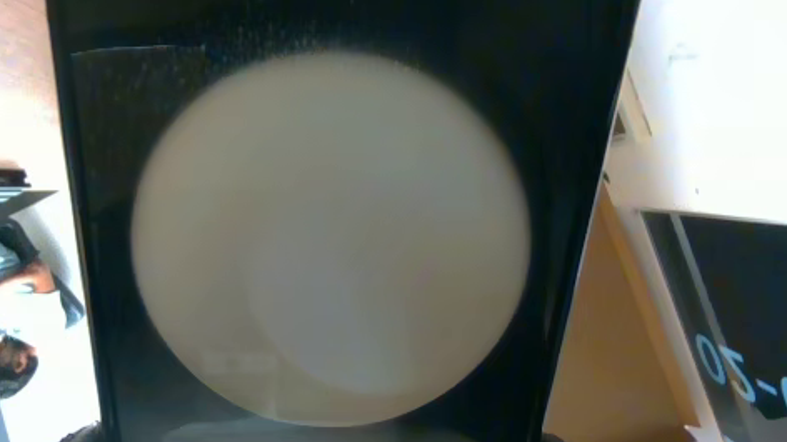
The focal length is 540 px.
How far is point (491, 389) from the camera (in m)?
0.086
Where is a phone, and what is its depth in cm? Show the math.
Pixel: (327, 267)
Endpoints: (82, 266), (577, 266)
Apparent span = 577 - 82 = 495 px
True span ≈ 7.3 cm
Distance = focal length × true span / apparent span = 540 × 7.3 / 495 = 8.0 cm
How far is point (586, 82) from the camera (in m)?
0.071
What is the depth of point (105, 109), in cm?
7.2
